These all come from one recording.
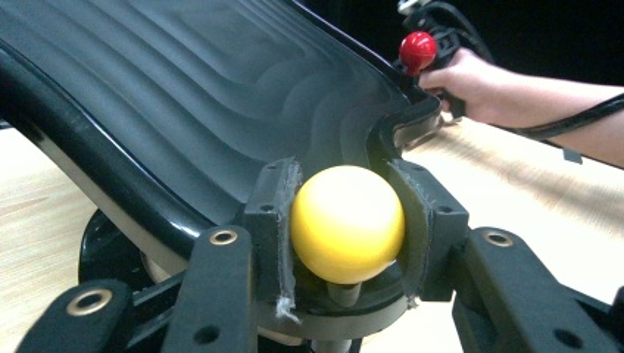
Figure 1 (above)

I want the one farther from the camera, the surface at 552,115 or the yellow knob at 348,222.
the surface at 552,115
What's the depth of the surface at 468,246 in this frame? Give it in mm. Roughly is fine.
70 mm
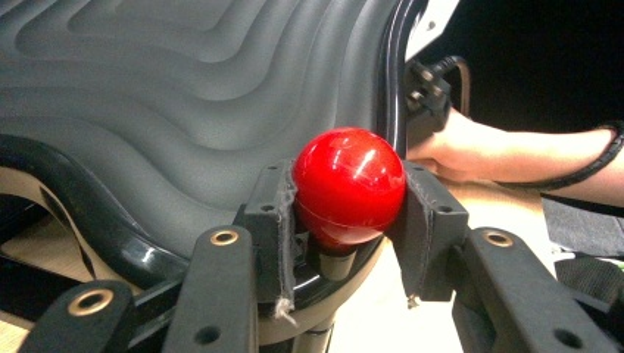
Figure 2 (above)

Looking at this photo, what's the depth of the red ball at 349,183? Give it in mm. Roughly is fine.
83 mm
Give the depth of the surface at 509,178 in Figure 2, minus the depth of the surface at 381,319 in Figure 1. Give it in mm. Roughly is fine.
229 mm
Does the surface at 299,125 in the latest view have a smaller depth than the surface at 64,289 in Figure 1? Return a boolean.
true
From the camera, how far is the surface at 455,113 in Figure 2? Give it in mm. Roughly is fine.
307 mm
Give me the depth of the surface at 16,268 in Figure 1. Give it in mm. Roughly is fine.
230 mm
